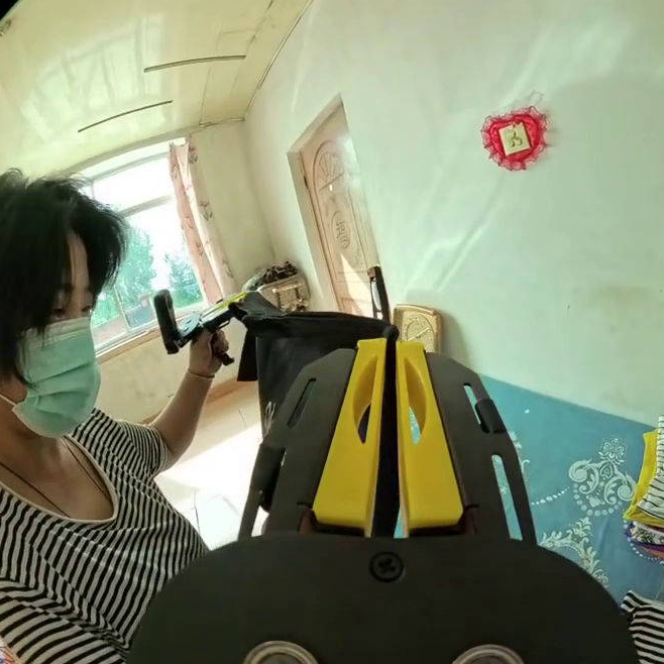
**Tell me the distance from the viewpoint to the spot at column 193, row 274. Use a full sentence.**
The range from the camera to the spot at column 193, row 274 is 346cm.

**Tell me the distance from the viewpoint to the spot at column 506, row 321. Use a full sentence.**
The range from the camera to the spot at column 506, row 321 is 109cm.

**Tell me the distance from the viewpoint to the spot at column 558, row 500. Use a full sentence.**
The range from the camera to the spot at column 558, row 500 is 55cm.

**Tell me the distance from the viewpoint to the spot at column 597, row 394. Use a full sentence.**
The range from the camera to the spot at column 597, row 394 is 76cm.

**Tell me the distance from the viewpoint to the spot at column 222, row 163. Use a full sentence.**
The range from the camera to the spot at column 222, row 163 is 324cm.

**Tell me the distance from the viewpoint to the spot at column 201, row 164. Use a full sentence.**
The range from the camera to the spot at column 201, row 164 is 314cm.

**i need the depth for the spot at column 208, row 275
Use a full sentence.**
Seen from the camera, the spot at column 208, row 275 lies at a depth of 333cm.

